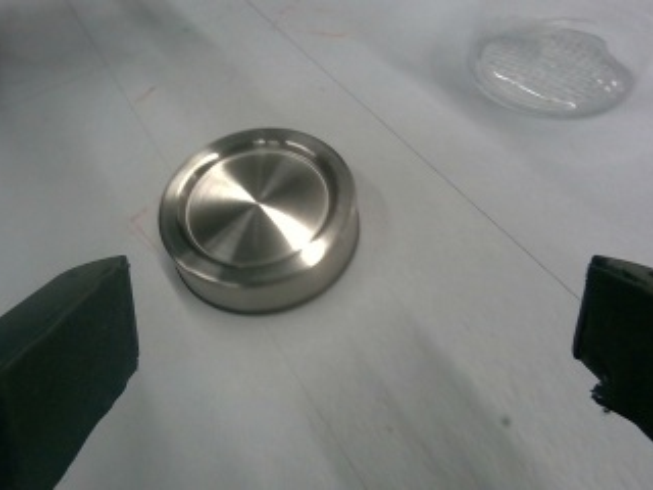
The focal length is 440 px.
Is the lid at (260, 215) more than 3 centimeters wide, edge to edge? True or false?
true

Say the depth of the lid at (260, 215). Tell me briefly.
The lid at (260, 215) sits 155 millimeters from the camera.

